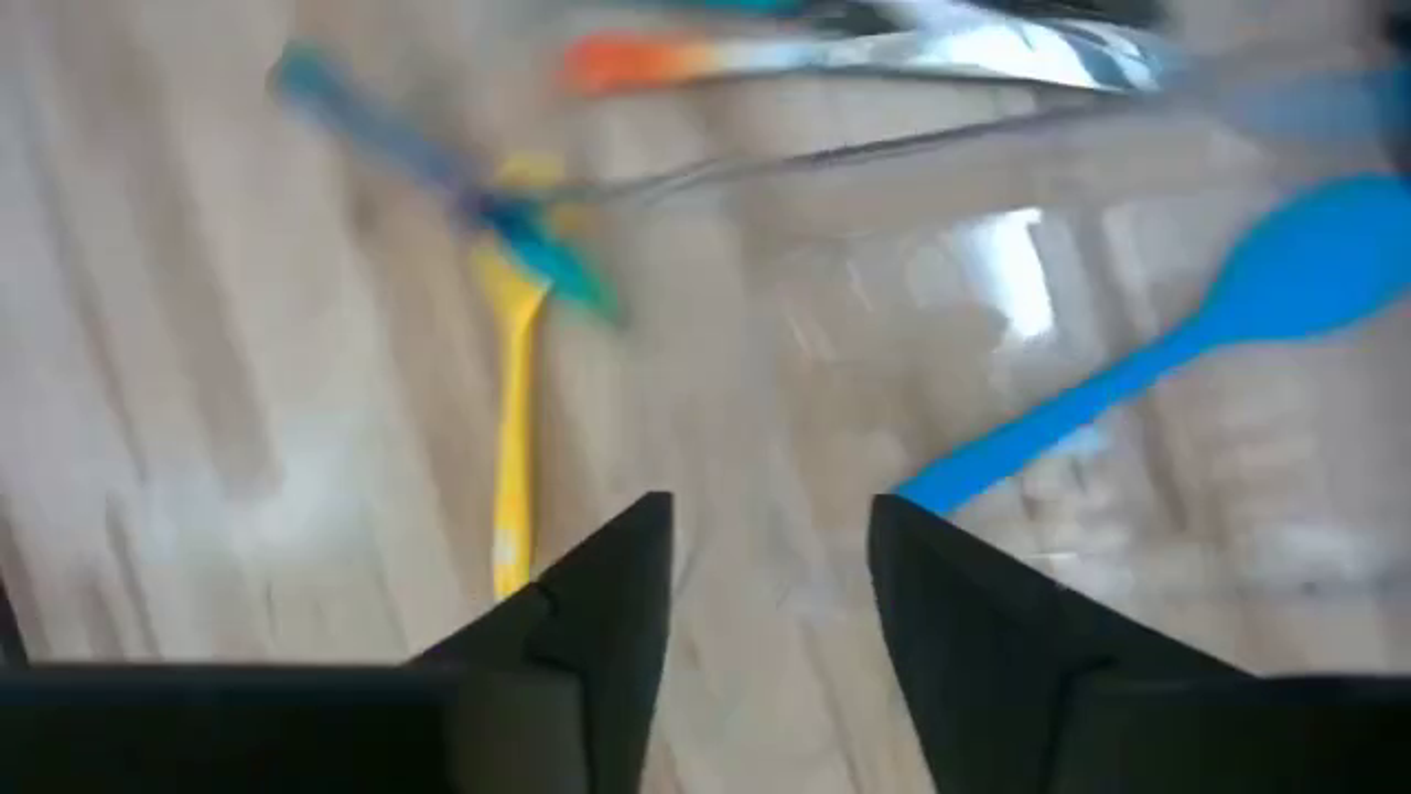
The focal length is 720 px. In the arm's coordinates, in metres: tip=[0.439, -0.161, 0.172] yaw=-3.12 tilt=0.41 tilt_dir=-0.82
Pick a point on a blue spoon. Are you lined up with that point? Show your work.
Blue spoon: pixel (1315, 274)
Spot straight below the gripper: (864, 422)
Error right in the image ≈ 0.148 m
Error up in the image ≈ 0.054 m
Image right, in the arm's axes = (cos(yaw), sin(yaw)) = (cos(-3.12), sin(-3.12)) = (-1.000, -0.022)
Image up, in the arm's axes = (-sin(yaw), cos(yaw)) = (0.022, -1.000)
Move = error right * image right + error up * image up = 0.148 * (-1.000, -0.022) + 0.054 * (0.022, -1.000) = (-0.147, -0.057) m
New position = tip + move = (0.439, -0.161) + (-0.147, -0.057) = (0.292, -0.218) m
Distance to move = sqrt((-0.147)^2 + (-0.057)^2) = 0.158 m
Lined up (within 0.02 m)? 0.158 >= 0.02, so no
